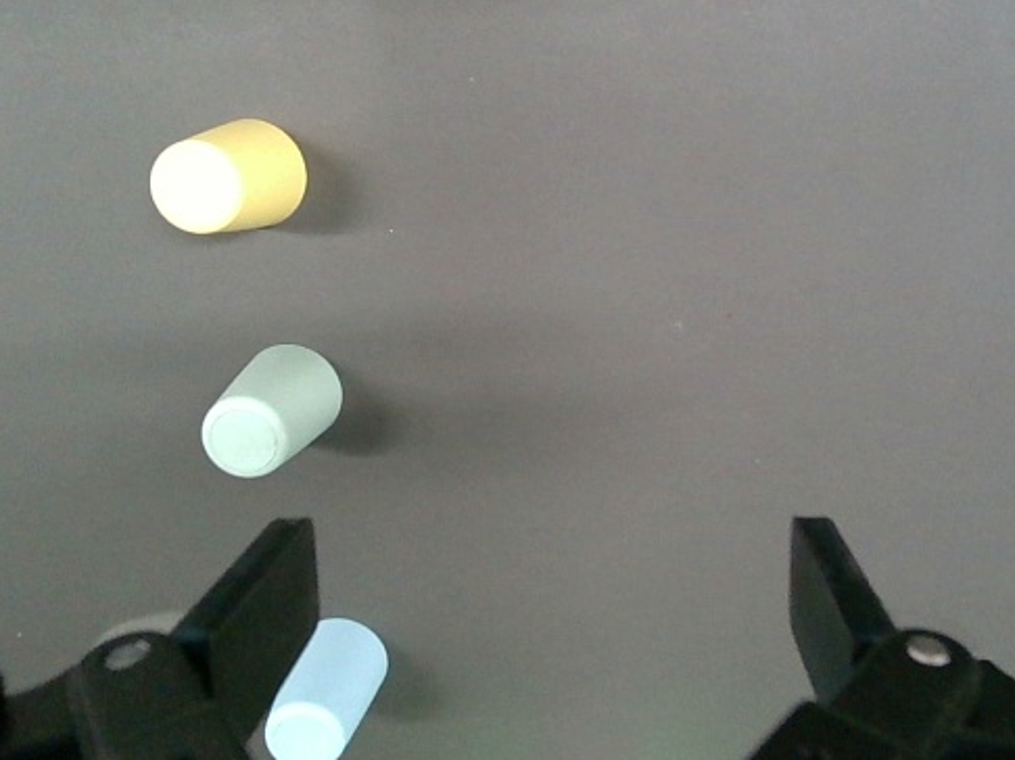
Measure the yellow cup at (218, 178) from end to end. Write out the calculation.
Real size ≈ 10.2 cm
Endpoints: (150, 188), (303, 166)
Size in the image = √((303 - 150)² + (188 - 166)²) = 155 px
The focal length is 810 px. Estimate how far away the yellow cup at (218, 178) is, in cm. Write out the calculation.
Depth = focal length × real size / size in the image = 810 × 10.2 / 155 = 53.3 cm
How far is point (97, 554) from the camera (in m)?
0.630
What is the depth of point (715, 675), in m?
0.652
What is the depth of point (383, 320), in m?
0.591
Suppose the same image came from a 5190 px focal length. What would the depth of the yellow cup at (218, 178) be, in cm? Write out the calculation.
Depth = focal length × real size / size in the image = 5190 × 10.2 / 155 = 341.5 cm
